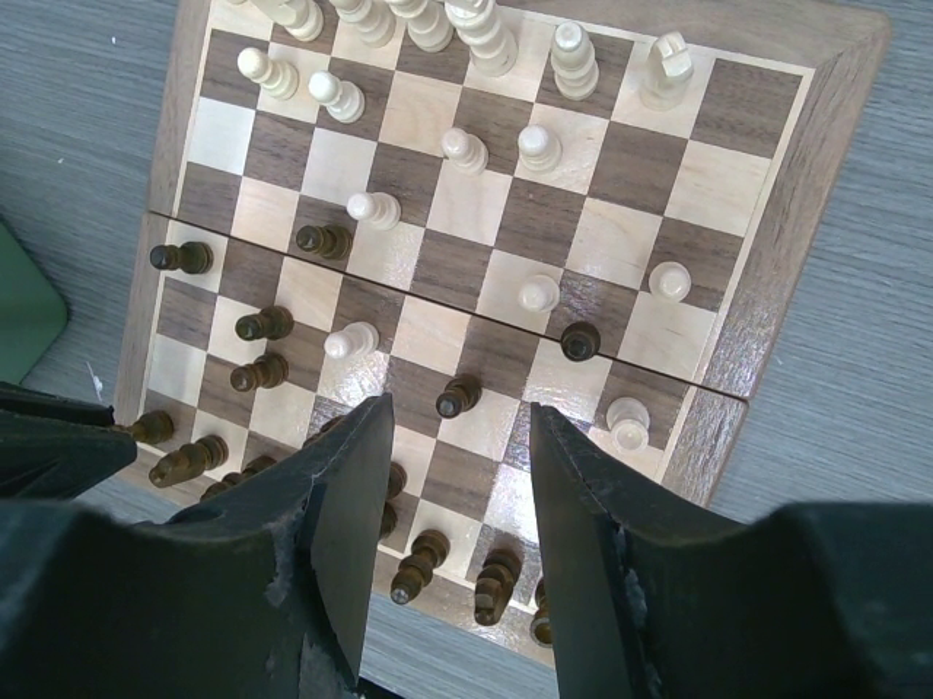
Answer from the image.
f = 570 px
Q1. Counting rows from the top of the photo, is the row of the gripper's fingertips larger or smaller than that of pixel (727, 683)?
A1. smaller

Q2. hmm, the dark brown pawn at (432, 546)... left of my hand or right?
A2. left

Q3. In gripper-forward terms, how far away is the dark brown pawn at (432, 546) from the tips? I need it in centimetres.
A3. approximately 1.2cm

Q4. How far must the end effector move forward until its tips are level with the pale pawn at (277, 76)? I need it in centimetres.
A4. approximately 15.7cm

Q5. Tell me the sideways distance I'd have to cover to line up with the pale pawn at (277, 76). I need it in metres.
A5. 0.078m to the left

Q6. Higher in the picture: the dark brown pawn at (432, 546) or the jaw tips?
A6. the jaw tips

